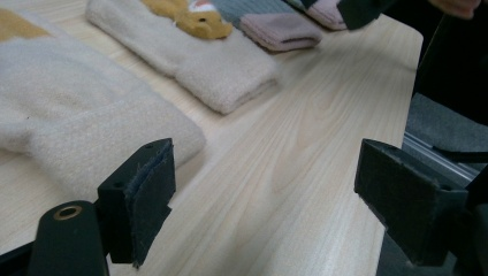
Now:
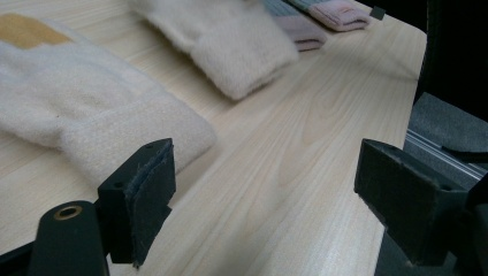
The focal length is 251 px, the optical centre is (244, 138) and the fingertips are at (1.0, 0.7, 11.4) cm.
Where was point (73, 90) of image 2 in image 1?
[46, 88]
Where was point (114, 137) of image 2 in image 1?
[92, 141]
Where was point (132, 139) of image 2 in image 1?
[113, 143]
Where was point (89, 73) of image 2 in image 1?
[66, 70]
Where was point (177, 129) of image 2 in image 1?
[163, 132]
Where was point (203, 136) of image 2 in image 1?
[191, 139]
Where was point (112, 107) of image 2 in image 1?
[90, 108]
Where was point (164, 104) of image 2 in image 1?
[149, 104]
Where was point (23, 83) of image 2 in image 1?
out of view
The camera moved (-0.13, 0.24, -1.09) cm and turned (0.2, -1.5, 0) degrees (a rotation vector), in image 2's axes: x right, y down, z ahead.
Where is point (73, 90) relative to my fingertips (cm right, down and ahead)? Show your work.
Match in image 1: (46, 88)
Lens distortion: small
With the camera's turn undone = (46, 88) rotated by (-0.2, 1.5, 0) degrees = (57, 90)
Parallax in x = 57 - 73 = -16 px
Pixels from centre = 57 - 244 = -187 px
Depth = (focal length * move right - pixels from centre * move ahead) / parallax = (251 * (-0.13) - (-187) * (-1.09)) / (-16) = (-32.63 - 203.83) / (-16) = -236.46 / (-16) = 14.8 cm
Right of the camera = (x - centre x) * depth / focal length = (73 - 244) * 14.8 / 251 = -10.1 cm
Down from the camera = (y - centre y) * depth / focal length = (90 - 138) * 14.8 / 251 = -2.8 cm
Offset = (right, down, depth) - fingertips = (-10.1, -2.8, 14.8) - (1.0, 0.7, 11.4) = (-11.1, -3.5, 3.4) cm
Is that point where the fingertips would close? no
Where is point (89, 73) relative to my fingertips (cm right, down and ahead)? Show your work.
Match in image 1: (66, 70)
Lens distortion: small
With the camera's turn undone = (66, 70) rotated by (-0.2, 1.5, 0) degrees = (76, 72)
Parallax in x = 76 - 89 = -13 px
Pixels from centre = 76 - 244 = -168 px
Depth = (focal length * move right - pixels from centre * move ahead) / parallax = (251 * (-0.13) - (-168) * (-1.09)) / (-13) = (-32.63 - 183.12) / (-13) = -215.75 / (-13) = 16.6 cm
Right of the camera ≈ -10.4 cm
Down from the camera ≈ -4.4 cm
Offset = (right, down, depth) - fingertips = (-10.4, -4.4, 16.6) - (1.0, 0.7, 11.4) = (-11.4, -5.1, 5.2) cm
Is that point where the fingertips would close? no
